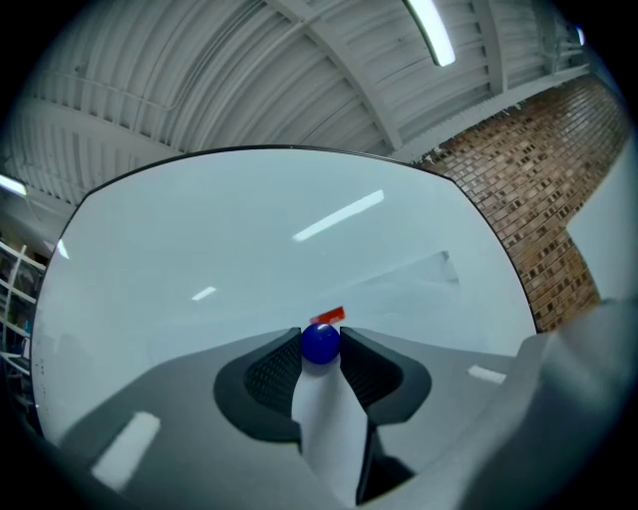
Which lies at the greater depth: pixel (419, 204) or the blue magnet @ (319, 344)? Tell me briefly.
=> That's pixel (419, 204).
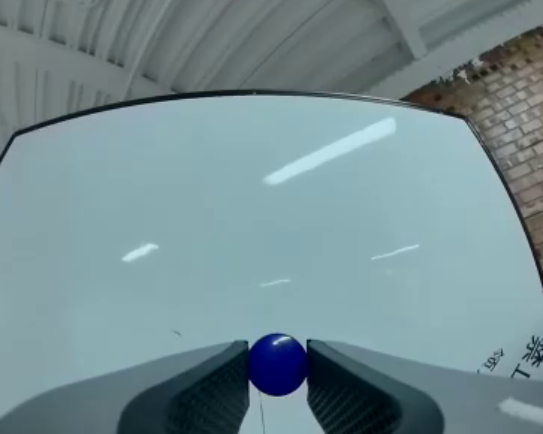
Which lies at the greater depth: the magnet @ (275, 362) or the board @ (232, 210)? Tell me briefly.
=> That's the board.
